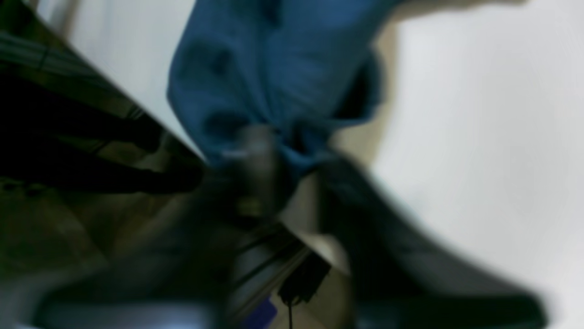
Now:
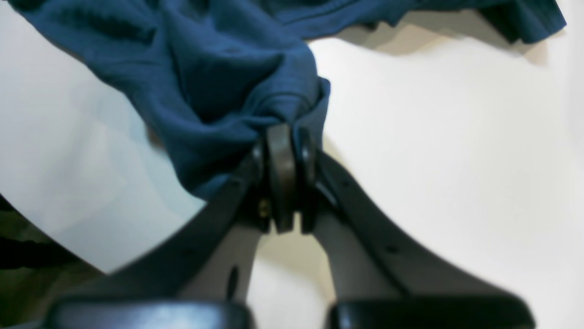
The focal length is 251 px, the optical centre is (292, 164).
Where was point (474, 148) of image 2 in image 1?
out of view
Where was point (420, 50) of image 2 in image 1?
out of view
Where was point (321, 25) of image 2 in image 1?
out of view
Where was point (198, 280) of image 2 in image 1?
on the gripper
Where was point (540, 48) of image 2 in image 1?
out of view
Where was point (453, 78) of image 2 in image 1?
out of view
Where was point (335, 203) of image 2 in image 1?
on the gripper
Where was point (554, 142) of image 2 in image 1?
out of view
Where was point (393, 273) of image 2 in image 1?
on the gripper
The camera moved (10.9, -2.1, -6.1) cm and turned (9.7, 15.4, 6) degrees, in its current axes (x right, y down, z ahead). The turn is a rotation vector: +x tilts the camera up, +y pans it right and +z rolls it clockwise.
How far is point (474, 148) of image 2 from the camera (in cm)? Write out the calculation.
Match in image 1: out of view, so can't triangulate
Depth: about 17.1 cm
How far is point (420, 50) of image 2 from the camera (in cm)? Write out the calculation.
Match in image 1: out of view, so can't triangulate
Depth: about 18.7 cm
